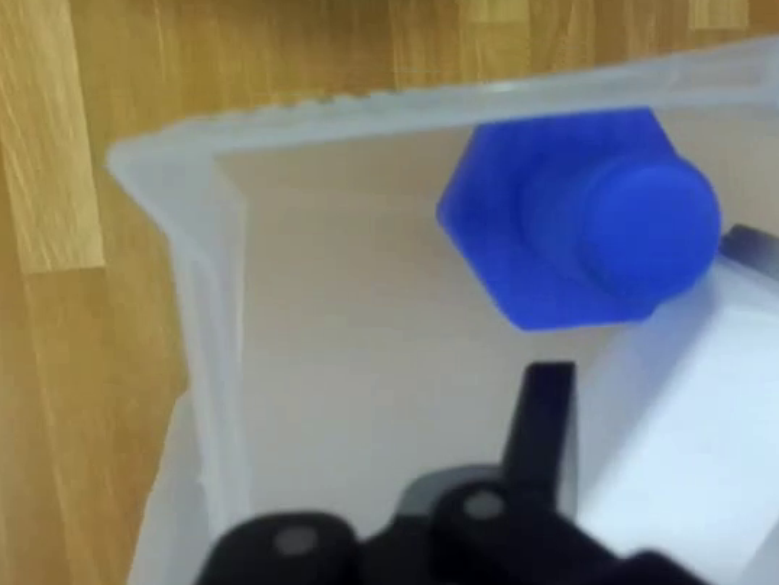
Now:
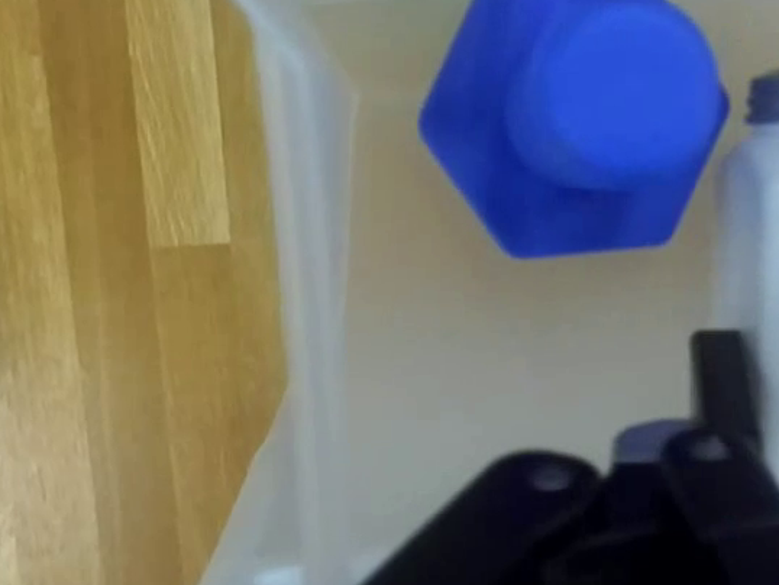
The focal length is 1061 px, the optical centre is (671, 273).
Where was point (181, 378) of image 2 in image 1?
[62, 399]
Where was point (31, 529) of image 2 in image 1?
out of view
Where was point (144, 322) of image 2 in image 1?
[20, 346]
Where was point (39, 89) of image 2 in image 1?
out of view
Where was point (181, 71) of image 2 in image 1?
[47, 99]
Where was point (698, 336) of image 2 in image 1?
moved
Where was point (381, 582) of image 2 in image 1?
on the gripper
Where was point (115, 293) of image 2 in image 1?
out of view
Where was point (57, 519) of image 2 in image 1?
out of view
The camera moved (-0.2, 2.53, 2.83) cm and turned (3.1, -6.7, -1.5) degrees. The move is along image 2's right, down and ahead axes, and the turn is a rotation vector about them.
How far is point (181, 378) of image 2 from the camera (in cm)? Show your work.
Same point in image 1: (62, 399)
Lens distortion: small
Without the rotation = (62, 399) rotated by (-3.1, 6.7, 1.5) degrees = (210, 435)
Disparity in y = 435 - 378 = 57 px
Pixels from centre = 435 - 273 = 162 px
Depth = (focal length * move down - pixels from centre * move ahead) / disparity = (1061 * 2.53 - 162 * 2.83) / 57 = (2684.33 - 458.46) / 57 = 2225.87 / 57 = 39.1 cm
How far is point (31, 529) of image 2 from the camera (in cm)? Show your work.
Same point in image 1: out of view, so can't triangulate
Depth by eye: about 38.4 cm
